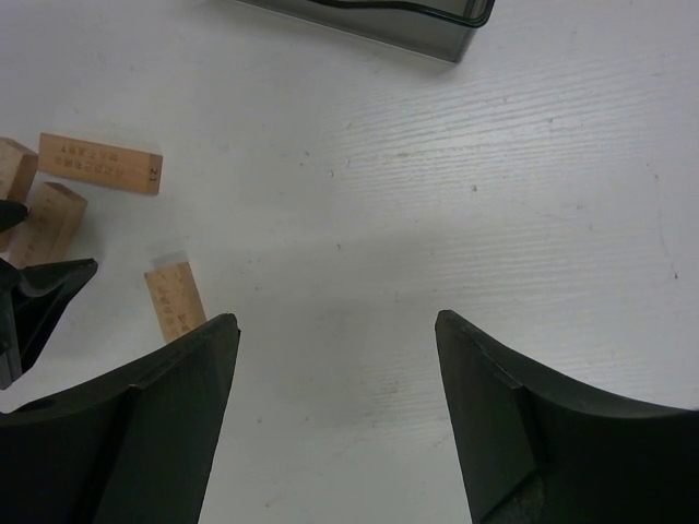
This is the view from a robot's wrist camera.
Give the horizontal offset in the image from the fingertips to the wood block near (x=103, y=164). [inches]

Left 5.8in.

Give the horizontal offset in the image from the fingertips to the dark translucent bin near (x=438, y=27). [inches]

Right 1.8in.

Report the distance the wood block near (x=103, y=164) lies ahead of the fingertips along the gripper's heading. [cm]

13.6cm.

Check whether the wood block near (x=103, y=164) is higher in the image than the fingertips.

Yes.

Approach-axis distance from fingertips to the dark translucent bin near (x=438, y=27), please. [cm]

12.7cm.

